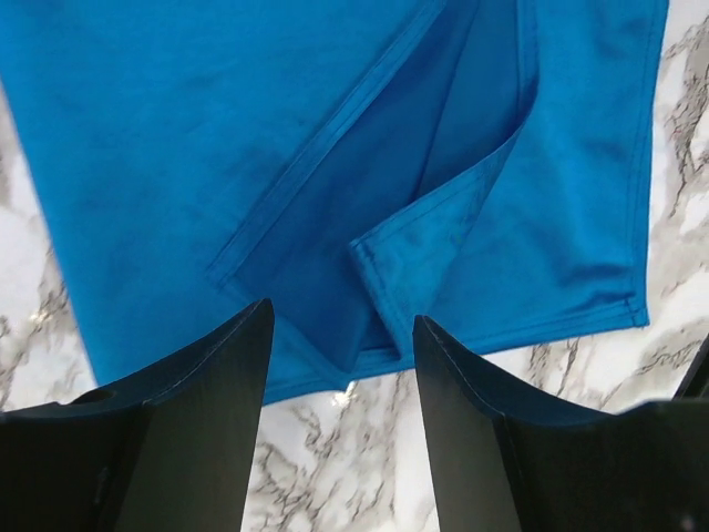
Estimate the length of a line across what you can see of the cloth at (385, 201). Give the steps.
Actual size ≈ 27.8 cm
Edges: (40, 201), (648, 201)
Size in pixels = 648 - 40 = 608 px
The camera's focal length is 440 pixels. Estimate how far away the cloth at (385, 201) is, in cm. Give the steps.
Distance = focal length * actual size / size in pixels = 440 * 27.8 / 608 = 20.1 cm
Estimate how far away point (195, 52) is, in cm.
16.8
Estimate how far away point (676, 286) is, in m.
0.24
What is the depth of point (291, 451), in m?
0.22
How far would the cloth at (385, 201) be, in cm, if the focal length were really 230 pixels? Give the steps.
Distance = focal length * actual size / size in pixels = 230 * 27.8 / 608 = 10.5 cm
